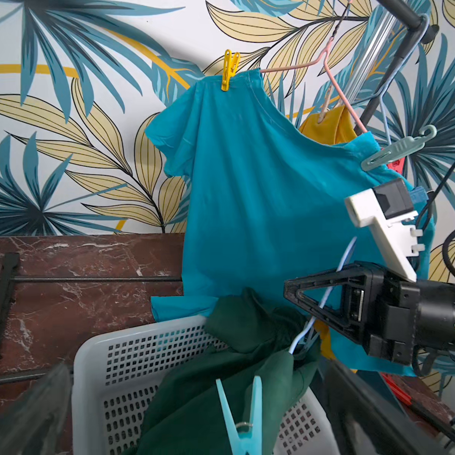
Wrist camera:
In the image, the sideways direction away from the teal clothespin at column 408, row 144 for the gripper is left.
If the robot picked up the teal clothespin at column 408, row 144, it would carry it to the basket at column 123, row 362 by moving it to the left in the frame.
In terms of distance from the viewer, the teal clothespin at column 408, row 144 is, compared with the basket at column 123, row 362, closer.
